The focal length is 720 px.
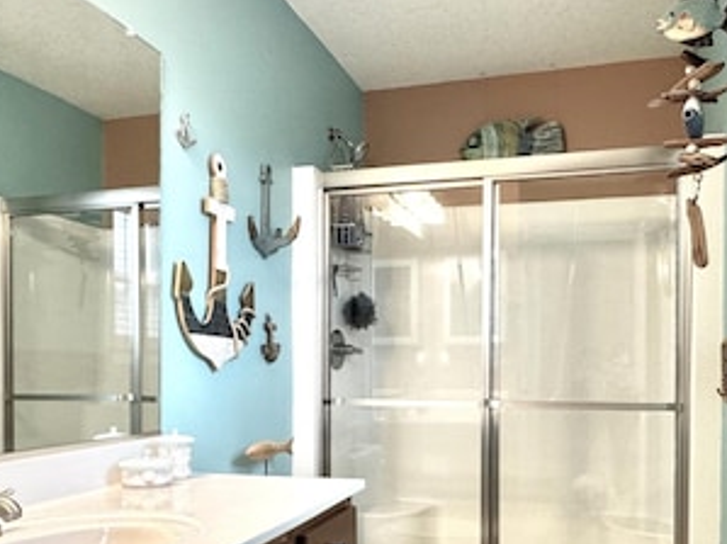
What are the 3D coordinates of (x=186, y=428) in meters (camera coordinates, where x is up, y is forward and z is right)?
(-0.45, 2.01, -0.51)

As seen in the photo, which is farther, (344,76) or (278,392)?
(344,76)

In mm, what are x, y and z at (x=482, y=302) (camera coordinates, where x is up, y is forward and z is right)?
(-137, 3001, 501)

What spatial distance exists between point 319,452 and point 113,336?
1335 mm

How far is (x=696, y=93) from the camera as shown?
1983mm

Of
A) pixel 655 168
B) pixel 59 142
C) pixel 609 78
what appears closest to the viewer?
pixel 59 142

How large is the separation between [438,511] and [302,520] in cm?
181

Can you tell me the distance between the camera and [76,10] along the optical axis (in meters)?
1.71

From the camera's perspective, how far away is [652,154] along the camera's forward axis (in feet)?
8.83

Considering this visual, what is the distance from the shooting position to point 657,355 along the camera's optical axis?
9.27 feet

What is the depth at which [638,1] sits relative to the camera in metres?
2.86

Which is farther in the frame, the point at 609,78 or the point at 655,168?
the point at 609,78

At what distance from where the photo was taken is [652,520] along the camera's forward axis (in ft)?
9.17

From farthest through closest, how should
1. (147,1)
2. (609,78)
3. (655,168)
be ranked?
(609,78) > (655,168) > (147,1)

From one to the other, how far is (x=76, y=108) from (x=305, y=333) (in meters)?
1.43

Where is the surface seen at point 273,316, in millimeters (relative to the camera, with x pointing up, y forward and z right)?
(-178, 2687, -337)

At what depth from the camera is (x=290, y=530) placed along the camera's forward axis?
1422 mm

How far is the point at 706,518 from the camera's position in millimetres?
2378

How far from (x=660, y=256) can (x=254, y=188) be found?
5.34 ft

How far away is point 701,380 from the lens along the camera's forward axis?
248cm

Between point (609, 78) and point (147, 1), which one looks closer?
point (147, 1)

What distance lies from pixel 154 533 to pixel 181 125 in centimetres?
118

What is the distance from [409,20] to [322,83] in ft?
1.55
